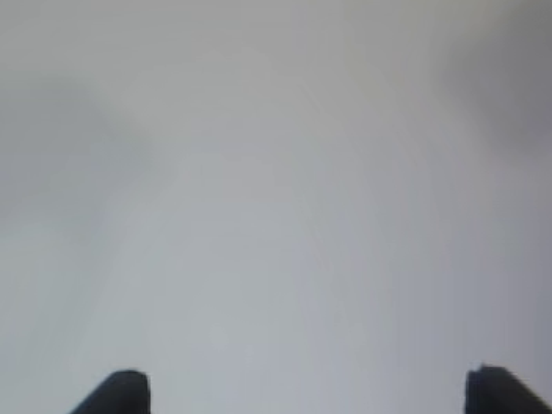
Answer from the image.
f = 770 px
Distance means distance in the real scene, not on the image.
What is the direct line distance between the spot at (306, 162) and the spot at (149, 8)?
=> Best guess: 10.2 centimeters.
Along the viewing direction, how far away is the spot at (455, 49)?
=> Looks like 34.2 centimeters.
Is the spot at (149, 8) less than 84 centimeters from the camera?
=> yep
Depth estimate for the spot at (527, 82), please.
=> 33.7 centimeters, roughly.
i need the depth for the spot at (521, 168)
=> About 33.4 centimeters from the camera.
